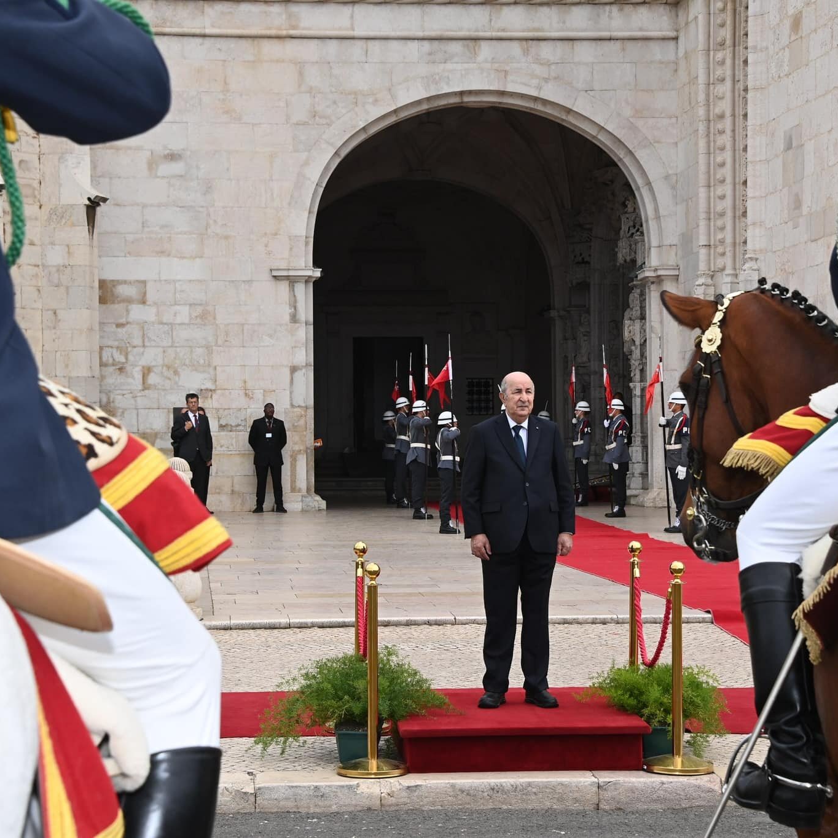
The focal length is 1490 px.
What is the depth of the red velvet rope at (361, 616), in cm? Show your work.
Opposite edges: (361, 576), (361, 656)
True size ≈ 37.6 cm
Size in pixels = 656 − 576 = 80 px
Depth = focal length × true size ÷ size in pixels = 1490 × 37.6 ÷ 80 = 700.3 cm
